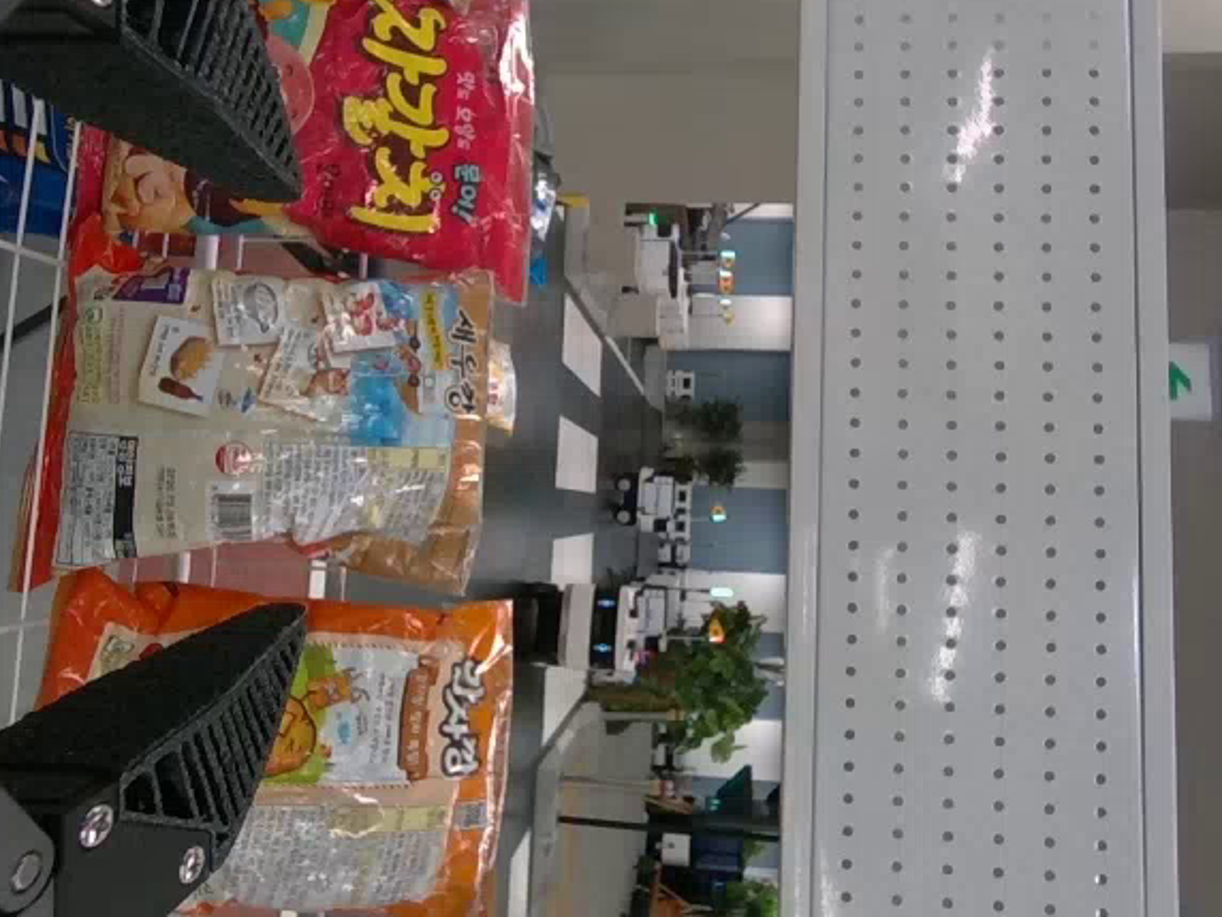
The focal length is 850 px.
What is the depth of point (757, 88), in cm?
178.9
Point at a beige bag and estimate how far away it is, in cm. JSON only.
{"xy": [259, 424], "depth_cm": 37.9}
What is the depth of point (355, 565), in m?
0.437
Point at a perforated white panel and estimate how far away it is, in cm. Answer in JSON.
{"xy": [977, 407], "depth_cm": 43.8}
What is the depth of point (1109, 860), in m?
0.407
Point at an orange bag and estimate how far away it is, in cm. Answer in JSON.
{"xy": [400, 723], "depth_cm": 41.5}
